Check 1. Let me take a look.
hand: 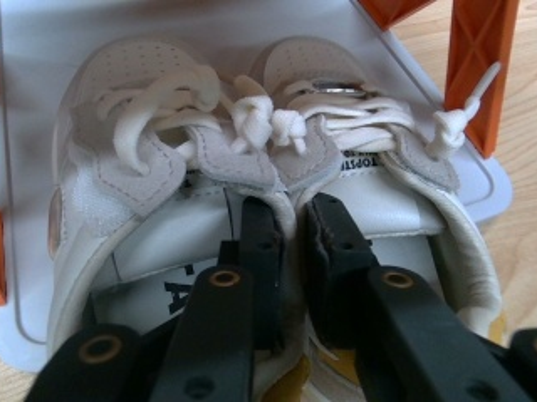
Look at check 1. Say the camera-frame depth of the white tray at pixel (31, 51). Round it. 20 centimetres
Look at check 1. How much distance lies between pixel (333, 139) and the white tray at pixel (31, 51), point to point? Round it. 20 centimetres
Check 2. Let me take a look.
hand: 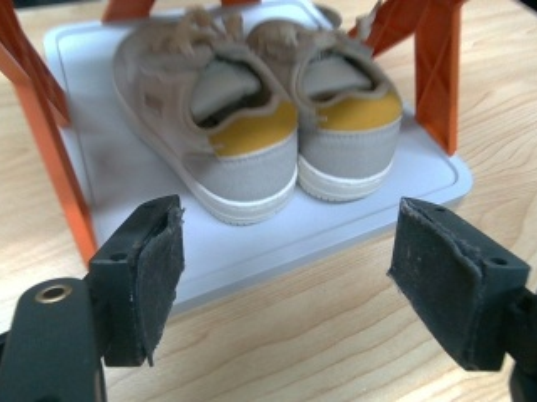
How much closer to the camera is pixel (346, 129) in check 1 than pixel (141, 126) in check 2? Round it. 11 centimetres
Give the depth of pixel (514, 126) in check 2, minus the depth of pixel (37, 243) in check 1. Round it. 15 centimetres
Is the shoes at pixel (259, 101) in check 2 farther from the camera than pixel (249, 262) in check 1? Yes
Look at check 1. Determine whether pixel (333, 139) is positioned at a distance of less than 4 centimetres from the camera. No
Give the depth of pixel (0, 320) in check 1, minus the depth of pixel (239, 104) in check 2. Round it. -5 centimetres
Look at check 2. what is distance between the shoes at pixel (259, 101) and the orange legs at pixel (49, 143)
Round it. 10 centimetres
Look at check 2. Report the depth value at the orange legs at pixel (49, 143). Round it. 15 centimetres
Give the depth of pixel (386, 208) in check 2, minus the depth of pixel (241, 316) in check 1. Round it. 16 centimetres
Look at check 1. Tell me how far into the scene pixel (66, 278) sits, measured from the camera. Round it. 8 centimetres
